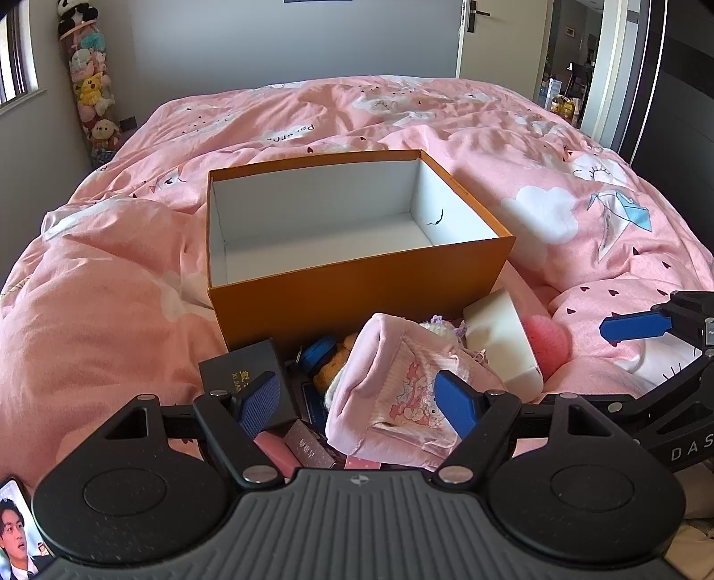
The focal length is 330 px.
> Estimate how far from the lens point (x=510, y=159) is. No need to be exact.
Looks like 18 in.
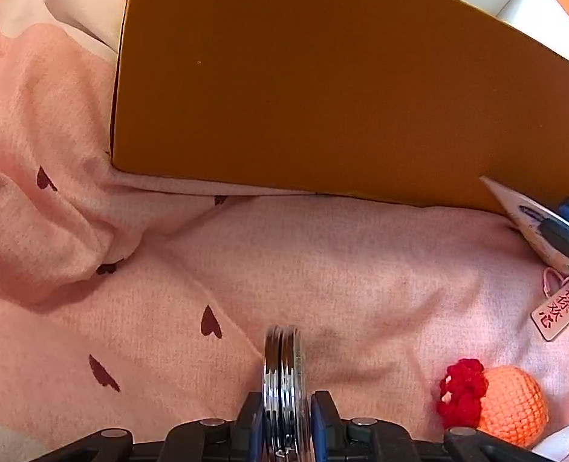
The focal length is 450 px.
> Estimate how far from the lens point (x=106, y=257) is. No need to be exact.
Looks like 7 in.
